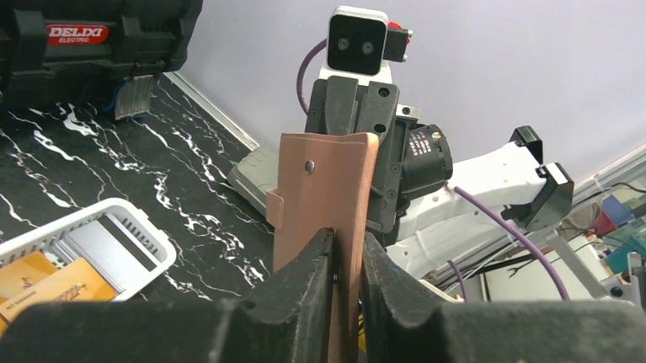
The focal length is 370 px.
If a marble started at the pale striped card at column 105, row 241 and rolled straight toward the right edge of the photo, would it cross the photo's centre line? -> Yes
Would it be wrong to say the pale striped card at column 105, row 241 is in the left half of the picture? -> No
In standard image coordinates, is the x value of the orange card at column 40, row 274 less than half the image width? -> Yes
